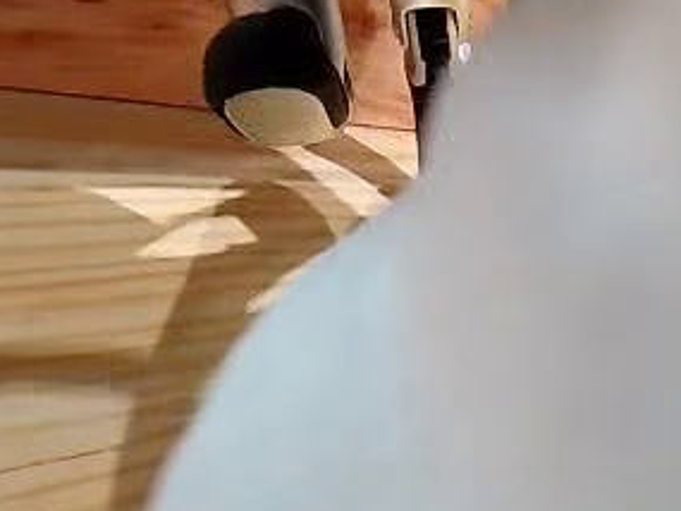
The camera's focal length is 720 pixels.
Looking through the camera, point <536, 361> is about 7.0 centimetres away.
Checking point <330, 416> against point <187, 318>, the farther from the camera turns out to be point <187, 318>.
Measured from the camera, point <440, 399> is 7.6 centimetres away.
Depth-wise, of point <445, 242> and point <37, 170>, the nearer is point <445, 242>.
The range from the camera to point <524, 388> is 7.1 centimetres.
